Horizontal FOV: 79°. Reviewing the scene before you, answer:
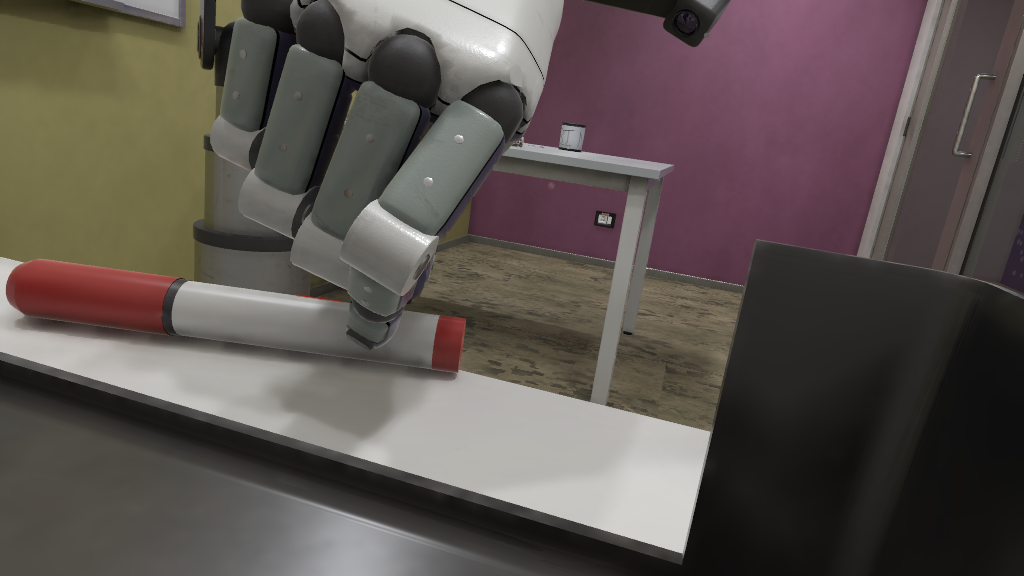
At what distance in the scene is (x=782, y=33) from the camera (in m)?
3.592

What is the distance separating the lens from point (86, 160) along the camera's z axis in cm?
154.9

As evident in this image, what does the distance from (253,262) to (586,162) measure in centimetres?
119.1

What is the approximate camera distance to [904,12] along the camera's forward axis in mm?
3407

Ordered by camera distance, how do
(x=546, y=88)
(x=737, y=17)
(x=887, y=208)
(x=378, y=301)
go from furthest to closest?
(x=546, y=88), (x=737, y=17), (x=887, y=208), (x=378, y=301)

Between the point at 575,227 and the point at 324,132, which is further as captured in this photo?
the point at 575,227

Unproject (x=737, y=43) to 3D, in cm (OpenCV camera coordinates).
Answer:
(132.7, -143.8, 366.8)

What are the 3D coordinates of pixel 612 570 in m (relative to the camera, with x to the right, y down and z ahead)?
(0.017, 0.047, 0.104)

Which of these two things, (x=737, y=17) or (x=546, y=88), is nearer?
(x=737, y=17)

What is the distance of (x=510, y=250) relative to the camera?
168.35 inches

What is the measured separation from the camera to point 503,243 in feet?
14.167

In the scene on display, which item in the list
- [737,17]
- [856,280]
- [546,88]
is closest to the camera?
[856,280]

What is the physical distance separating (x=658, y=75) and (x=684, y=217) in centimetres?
88.8

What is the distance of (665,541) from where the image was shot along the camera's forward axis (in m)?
0.126

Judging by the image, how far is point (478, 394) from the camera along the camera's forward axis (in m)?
0.182

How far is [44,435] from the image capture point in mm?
125

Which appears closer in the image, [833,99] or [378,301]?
[378,301]

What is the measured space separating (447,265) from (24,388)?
345.6 cm

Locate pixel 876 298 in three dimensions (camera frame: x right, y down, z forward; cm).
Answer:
(5.1, 0.1, 8.7)

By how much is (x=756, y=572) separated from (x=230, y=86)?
0.156 m

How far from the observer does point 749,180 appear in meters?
3.799

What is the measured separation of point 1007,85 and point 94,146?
9.888ft

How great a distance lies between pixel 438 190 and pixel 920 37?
13.566 ft
